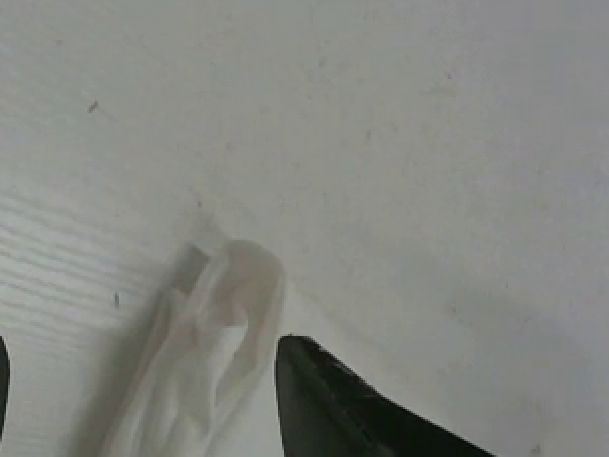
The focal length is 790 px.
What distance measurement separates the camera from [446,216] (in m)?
0.409

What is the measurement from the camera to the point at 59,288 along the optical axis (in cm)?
23.8

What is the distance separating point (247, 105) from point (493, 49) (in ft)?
0.651

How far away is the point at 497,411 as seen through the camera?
0.434 metres

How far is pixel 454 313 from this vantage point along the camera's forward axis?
409 millimetres

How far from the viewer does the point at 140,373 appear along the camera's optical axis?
0.257 metres

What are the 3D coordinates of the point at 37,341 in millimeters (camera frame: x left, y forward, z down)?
(82, 231, 35)

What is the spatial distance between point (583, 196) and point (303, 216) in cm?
26.6

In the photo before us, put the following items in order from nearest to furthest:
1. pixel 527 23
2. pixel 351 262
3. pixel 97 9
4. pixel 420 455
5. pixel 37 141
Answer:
pixel 420 455, pixel 37 141, pixel 97 9, pixel 351 262, pixel 527 23

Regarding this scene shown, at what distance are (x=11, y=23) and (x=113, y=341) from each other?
0.348 feet

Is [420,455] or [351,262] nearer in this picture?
[420,455]

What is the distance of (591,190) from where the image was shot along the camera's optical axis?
0.539m

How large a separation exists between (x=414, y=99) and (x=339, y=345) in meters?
0.130

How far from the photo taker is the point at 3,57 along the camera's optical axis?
0.229m

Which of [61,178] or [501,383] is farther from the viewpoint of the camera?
[501,383]

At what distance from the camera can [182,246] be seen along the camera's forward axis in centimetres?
27.8

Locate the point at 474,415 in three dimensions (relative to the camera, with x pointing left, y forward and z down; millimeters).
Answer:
(-85, 417, 96)

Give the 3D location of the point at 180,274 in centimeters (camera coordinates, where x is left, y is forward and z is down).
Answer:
(4.4, 27.6, 1.6)

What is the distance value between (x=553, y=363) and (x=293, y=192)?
23.8cm

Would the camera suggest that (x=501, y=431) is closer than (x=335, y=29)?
No

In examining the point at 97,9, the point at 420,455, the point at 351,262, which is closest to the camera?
the point at 420,455

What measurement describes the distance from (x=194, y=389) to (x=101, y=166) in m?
0.079

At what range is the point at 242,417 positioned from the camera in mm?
256
